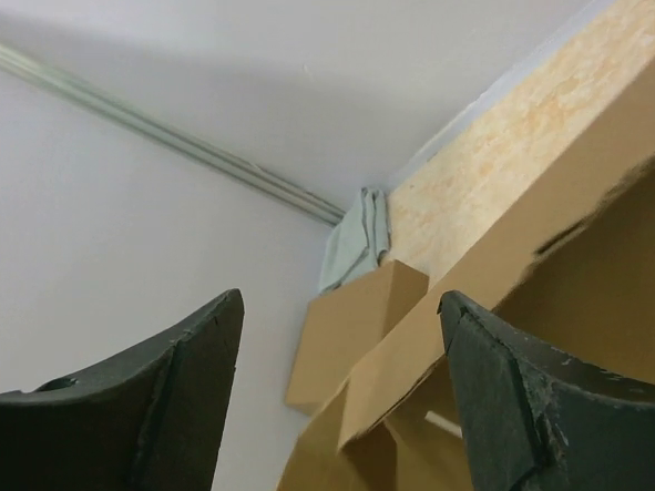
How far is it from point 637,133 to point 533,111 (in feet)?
1.376

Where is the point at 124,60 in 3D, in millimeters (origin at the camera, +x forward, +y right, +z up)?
(719, -334, 305)

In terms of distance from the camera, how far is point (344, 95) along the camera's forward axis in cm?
70.5

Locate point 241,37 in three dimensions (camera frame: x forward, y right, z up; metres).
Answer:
(0.651, -0.130, 0.313)

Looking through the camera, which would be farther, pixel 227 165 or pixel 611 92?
pixel 227 165

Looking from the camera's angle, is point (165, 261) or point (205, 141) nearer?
point (165, 261)

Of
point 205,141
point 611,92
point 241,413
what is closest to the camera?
point 611,92

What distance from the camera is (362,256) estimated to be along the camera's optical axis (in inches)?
29.79

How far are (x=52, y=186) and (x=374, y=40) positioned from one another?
1.771 ft

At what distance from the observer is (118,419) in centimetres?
7.0

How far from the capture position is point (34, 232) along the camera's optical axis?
64.4cm

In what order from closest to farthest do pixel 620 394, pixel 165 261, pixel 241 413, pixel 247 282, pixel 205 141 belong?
pixel 620 394 < pixel 241 413 < pixel 165 261 < pixel 247 282 < pixel 205 141

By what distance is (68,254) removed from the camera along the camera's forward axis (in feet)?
2.142

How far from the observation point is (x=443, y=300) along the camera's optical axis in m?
0.148

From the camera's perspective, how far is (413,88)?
0.672 metres

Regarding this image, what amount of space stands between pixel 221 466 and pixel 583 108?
66.4cm

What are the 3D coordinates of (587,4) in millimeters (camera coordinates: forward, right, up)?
(528, 328, 304)

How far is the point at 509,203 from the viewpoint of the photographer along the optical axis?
20.05 inches

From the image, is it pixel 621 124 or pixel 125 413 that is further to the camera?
pixel 621 124

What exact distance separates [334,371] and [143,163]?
49.9cm

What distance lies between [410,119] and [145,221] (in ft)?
1.559

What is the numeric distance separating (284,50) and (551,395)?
0.678 m

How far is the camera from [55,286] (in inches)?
24.68
